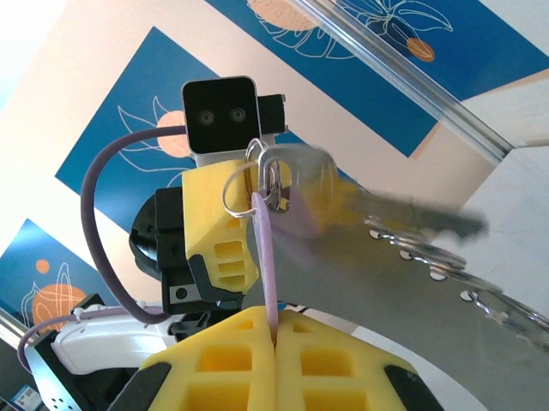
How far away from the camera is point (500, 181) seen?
0.607m

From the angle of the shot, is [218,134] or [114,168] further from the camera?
[114,168]

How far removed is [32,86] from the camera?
30.12 inches

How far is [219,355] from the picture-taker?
0.234ft

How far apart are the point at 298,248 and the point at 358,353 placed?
2.15 inches

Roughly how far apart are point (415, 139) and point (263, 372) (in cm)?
74.8

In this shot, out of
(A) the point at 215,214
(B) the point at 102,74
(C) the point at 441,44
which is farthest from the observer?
(B) the point at 102,74

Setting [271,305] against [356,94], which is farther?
[356,94]

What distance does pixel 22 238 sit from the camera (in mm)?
807

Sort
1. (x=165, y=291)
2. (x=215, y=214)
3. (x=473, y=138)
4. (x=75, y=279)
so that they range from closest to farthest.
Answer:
(x=215, y=214)
(x=165, y=291)
(x=473, y=138)
(x=75, y=279)

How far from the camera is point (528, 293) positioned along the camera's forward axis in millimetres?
397

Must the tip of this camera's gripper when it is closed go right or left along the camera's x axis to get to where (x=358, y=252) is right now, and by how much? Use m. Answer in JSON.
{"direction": "right", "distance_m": 0.030}

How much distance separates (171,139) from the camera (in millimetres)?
756

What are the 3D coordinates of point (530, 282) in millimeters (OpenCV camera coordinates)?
(314, 94, 407)

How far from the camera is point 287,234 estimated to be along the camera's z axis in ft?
0.378

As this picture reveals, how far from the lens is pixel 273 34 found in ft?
2.350

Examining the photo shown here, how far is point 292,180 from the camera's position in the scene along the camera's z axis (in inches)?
4.40

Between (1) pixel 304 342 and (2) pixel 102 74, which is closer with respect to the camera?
(1) pixel 304 342

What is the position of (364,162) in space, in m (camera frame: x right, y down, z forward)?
(0.201, -0.094, 0.733)

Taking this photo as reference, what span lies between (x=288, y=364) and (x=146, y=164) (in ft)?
2.526

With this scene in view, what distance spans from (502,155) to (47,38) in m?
1.019

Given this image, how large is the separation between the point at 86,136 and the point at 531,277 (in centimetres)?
86.4

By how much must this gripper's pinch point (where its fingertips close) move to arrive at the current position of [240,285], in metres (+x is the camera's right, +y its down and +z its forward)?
(-0.015, -0.001, 0.045)

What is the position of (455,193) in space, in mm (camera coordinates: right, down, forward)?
(397, -27, 727)

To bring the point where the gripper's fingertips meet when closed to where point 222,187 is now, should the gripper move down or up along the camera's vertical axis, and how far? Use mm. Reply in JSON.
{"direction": "up", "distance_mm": 40}

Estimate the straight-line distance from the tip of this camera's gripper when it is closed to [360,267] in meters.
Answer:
0.044

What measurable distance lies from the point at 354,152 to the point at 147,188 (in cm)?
47.2
